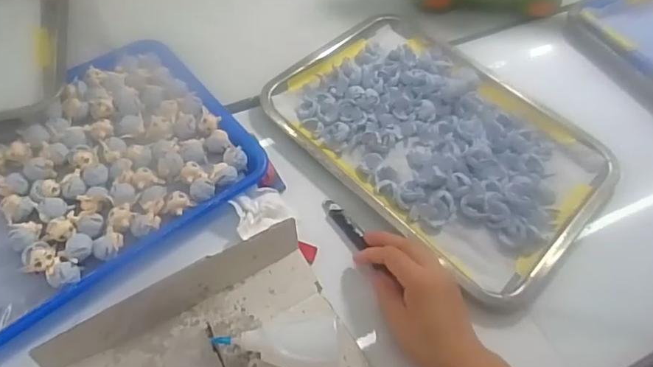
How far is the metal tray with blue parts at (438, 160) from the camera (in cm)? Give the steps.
Edges: (317, 50), (560, 264)
Actual size ≈ 37.0 cm
Size in pixels = √((560 − 317)² + (264 − 50)²) = 324 px
Focal length ≈ 500 px
Depth = focal length × actual size ÷ size in pixels = 500 × 37.0 ÷ 324 = 57.1 cm
